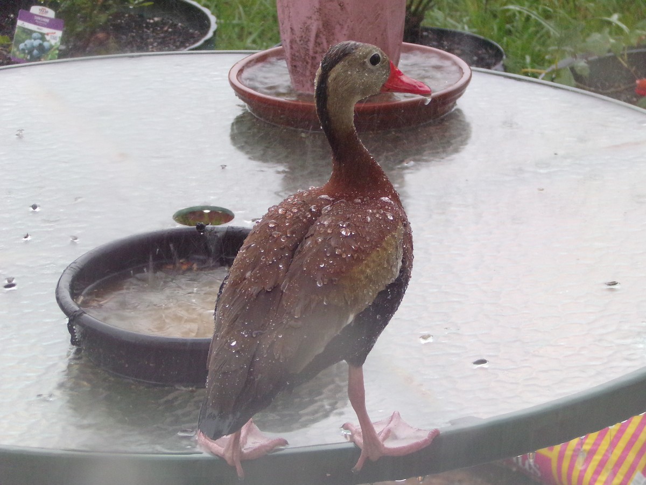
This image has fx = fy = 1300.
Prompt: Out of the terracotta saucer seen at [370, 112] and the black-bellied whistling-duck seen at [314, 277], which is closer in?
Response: black-bellied whistling-duck

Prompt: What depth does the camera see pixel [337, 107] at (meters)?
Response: 1.212

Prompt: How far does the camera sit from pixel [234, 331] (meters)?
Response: 1.098

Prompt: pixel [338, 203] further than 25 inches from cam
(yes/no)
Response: yes

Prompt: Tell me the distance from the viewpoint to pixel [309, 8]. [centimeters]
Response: 167.4

